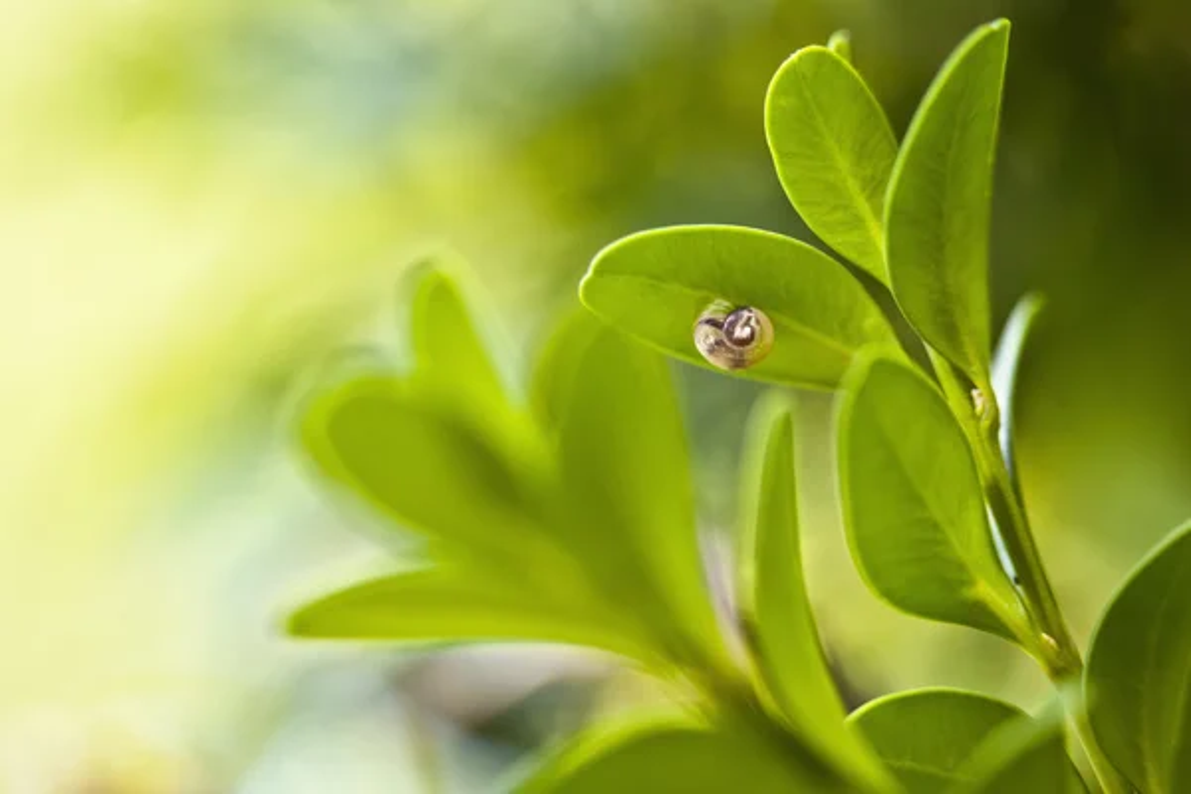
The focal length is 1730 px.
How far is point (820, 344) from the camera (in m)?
0.094
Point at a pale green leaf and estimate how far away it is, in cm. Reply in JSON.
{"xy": [467, 612], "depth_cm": 10.9}
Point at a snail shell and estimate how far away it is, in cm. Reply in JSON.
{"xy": [733, 336], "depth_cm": 9.3}
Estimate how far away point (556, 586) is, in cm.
10.8
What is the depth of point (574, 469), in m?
0.106
